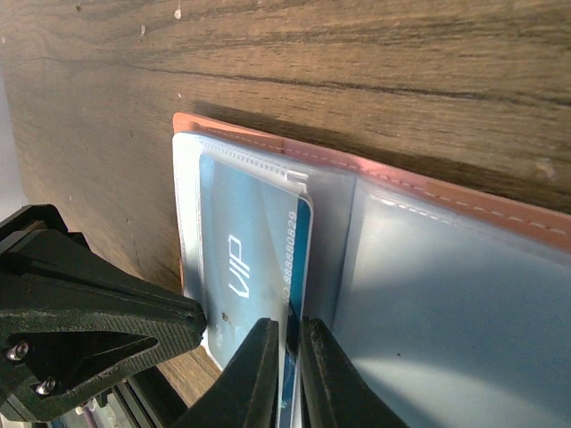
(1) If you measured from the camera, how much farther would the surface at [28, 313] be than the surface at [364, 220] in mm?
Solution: 28 mm, approximately.
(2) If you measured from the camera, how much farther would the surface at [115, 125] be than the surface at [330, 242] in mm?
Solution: 111 mm, approximately.
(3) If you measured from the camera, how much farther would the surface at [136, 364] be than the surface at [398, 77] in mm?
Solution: 60 mm, approximately.
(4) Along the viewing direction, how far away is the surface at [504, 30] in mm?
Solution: Roughly 60 mm.
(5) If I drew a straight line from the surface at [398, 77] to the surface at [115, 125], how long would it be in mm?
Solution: I'd say 177 mm.
